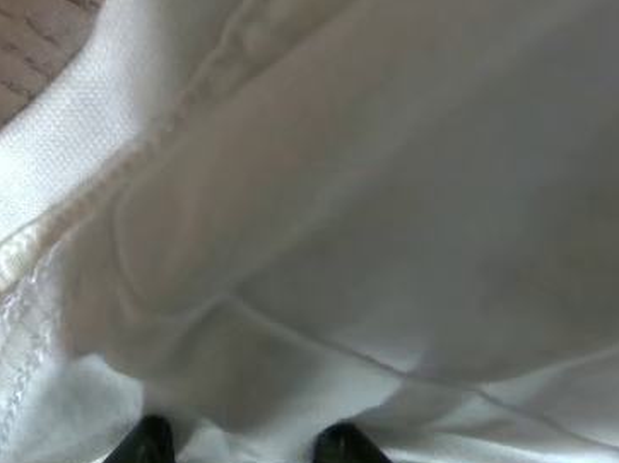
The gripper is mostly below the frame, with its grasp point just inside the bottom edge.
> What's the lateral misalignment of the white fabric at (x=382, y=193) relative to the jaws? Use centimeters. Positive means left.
-1.6
